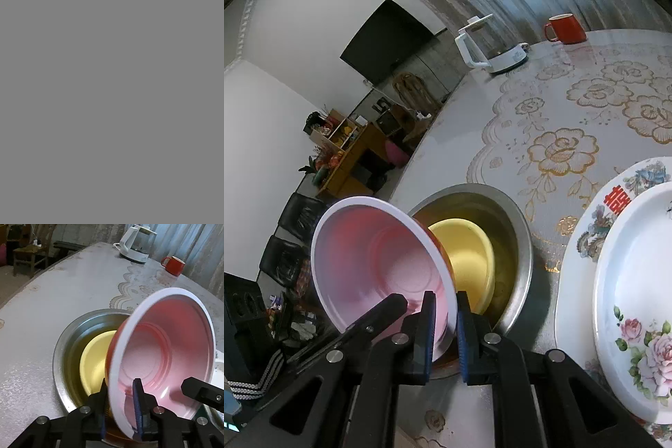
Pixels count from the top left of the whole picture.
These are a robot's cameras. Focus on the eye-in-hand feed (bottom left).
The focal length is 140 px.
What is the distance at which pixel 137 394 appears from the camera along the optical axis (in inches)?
3.56

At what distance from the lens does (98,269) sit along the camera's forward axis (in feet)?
1.333

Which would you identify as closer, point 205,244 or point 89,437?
point 89,437

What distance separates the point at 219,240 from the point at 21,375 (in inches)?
83.11

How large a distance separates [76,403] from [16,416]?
0.089 metres

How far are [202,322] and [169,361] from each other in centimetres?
5.4

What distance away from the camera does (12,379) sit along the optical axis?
0.470 ft

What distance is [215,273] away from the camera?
1345 millimetres

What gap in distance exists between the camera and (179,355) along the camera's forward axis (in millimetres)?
137

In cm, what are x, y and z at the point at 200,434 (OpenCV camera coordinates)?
(4.3, 4.8, 4.8)

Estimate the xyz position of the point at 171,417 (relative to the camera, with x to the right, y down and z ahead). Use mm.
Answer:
(32, 45, 65)

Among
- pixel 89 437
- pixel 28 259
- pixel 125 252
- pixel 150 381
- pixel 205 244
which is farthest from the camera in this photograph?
pixel 28 259

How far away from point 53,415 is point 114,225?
194.8cm

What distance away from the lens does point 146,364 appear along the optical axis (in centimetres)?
13.7

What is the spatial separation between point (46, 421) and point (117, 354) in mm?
56

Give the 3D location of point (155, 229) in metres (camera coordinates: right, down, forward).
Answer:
(0.494, -1.310, 1.320)

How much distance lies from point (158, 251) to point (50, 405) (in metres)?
1.907

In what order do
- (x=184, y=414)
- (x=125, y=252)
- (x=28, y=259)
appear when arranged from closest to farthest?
(x=184, y=414)
(x=125, y=252)
(x=28, y=259)

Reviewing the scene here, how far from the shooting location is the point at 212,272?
1.364m

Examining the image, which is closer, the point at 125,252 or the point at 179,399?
the point at 179,399

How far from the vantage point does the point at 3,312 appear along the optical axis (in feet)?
0.667

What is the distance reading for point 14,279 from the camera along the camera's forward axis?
1.543 meters
